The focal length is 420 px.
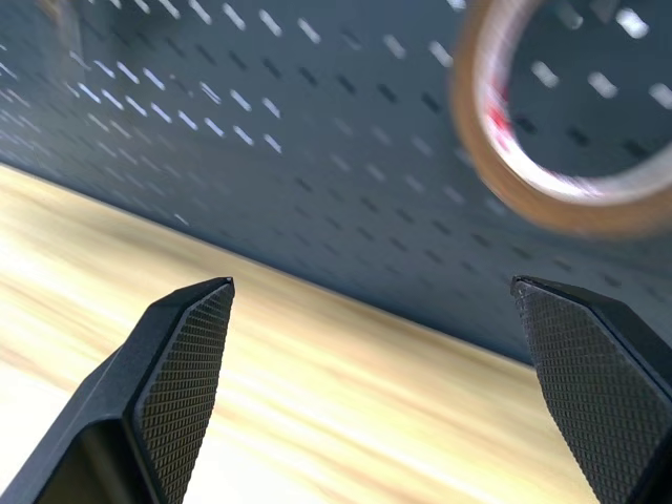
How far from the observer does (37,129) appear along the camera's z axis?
35.2cm

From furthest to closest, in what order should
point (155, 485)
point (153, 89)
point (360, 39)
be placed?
point (153, 89)
point (360, 39)
point (155, 485)

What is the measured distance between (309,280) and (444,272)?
10.6 cm

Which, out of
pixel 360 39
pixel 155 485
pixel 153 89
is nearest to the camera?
pixel 155 485

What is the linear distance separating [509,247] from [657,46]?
113mm

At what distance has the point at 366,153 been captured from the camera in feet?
0.774

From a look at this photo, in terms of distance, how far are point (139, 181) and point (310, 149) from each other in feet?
0.540

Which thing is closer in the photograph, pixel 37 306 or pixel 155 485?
pixel 155 485

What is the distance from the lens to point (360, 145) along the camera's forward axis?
0.234 m

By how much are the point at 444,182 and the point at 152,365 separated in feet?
0.632

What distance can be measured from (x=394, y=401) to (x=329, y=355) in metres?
0.051

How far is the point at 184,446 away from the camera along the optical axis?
0.071 meters

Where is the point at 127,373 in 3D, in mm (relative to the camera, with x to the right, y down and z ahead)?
(-31, 19, 63)

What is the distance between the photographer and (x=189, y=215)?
12.99 inches

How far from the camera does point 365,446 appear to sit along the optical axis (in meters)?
0.234

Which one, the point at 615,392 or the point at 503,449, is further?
the point at 503,449

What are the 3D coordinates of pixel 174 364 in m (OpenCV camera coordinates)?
(-0.026, 0.019, 0.069)

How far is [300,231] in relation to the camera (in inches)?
11.59

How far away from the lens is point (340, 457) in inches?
9.02

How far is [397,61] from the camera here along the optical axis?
0.651ft

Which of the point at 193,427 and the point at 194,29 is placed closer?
the point at 193,427

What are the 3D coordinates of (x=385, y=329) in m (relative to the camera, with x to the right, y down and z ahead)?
(0.040, 0.056, 0.298)

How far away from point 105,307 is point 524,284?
0.276 metres
